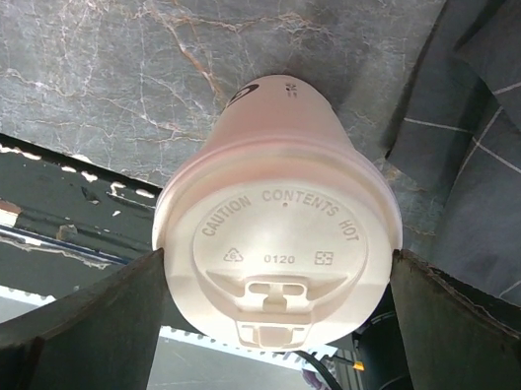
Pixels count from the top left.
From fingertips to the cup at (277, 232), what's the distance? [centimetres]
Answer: ~1.8 cm
